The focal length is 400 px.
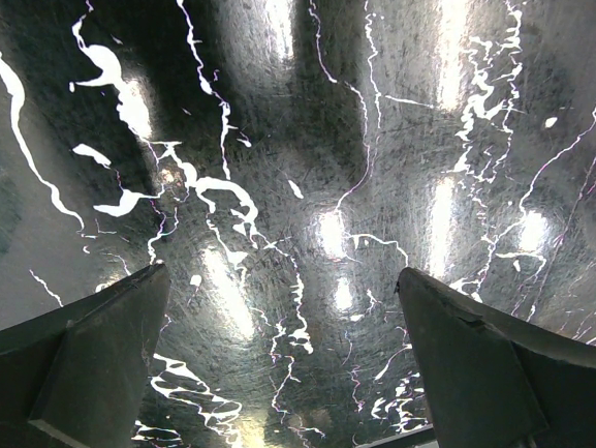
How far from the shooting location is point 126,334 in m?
0.112

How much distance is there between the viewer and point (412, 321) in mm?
137

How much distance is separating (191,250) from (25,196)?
5.9cm

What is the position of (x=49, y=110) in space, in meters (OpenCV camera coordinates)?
(-0.071, -0.032, 0.112)

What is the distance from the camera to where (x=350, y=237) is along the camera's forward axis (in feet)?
0.571

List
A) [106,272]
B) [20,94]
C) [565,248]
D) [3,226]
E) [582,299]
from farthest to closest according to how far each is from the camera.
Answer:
[582,299] → [565,248] → [106,272] → [3,226] → [20,94]

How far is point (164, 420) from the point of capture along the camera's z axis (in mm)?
244

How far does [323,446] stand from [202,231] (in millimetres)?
258

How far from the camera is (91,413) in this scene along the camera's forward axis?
92 millimetres

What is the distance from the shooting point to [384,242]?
0.593 feet

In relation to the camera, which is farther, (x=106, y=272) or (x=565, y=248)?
(x=565, y=248)

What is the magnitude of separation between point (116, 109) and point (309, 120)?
6.0 centimetres

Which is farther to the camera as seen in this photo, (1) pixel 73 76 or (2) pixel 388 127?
(2) pixel 388 127

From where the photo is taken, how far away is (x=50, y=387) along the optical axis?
7.6 cm

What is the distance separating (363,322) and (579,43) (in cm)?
15.4

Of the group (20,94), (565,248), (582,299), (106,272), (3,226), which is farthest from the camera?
(582,299)

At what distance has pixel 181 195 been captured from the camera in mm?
141

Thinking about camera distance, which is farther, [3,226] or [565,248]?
[565,248]

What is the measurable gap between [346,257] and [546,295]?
0.482 ft

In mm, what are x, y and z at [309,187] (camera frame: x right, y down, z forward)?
(4, -14, 152)

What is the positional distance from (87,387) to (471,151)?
0.488 feet

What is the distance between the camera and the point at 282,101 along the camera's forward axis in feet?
0.415

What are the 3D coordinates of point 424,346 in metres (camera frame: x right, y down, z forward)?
(0.039, 0.038, 0.125)
